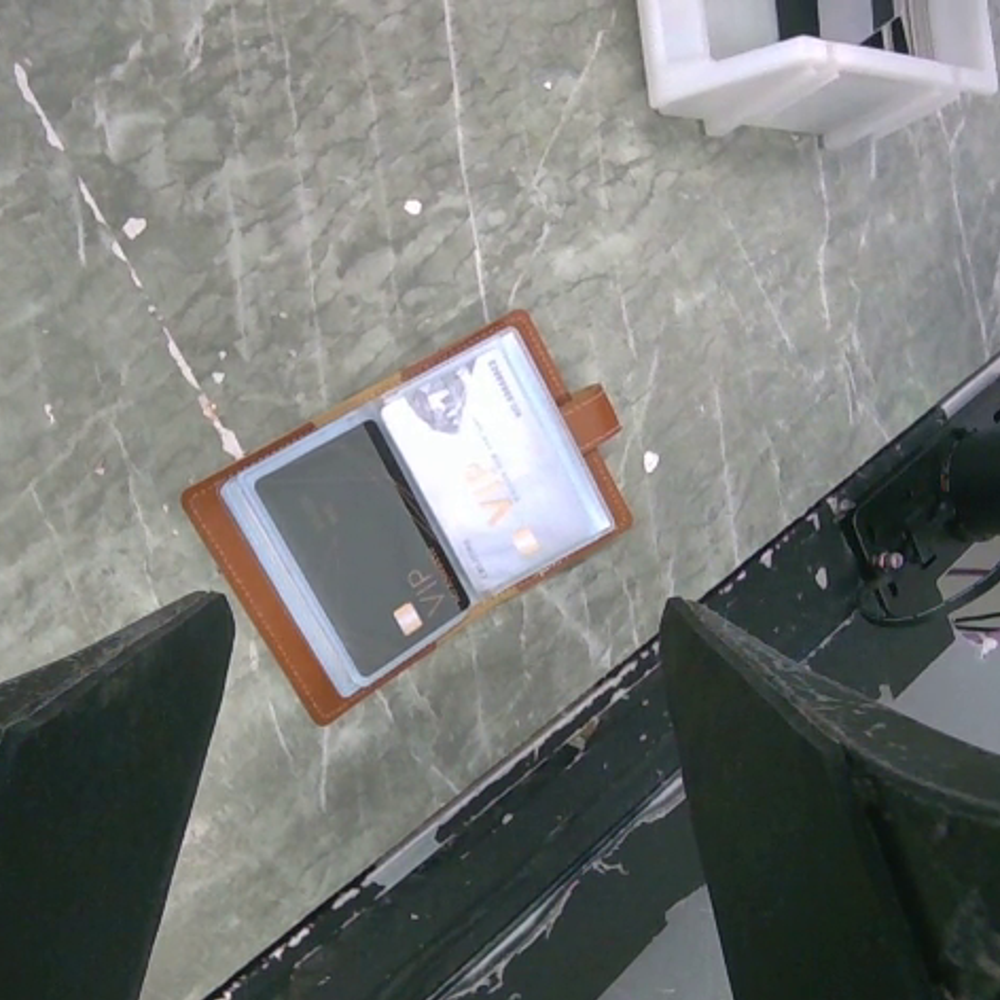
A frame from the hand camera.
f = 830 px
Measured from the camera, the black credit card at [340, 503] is 31.4 cm away.
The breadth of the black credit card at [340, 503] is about 5.1 cm.
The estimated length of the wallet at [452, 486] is 16.5 cm.
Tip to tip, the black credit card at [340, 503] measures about 8.5 cm.
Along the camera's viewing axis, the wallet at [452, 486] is 33.5 cm out.
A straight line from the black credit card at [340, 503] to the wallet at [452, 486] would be 4.7 cm long.
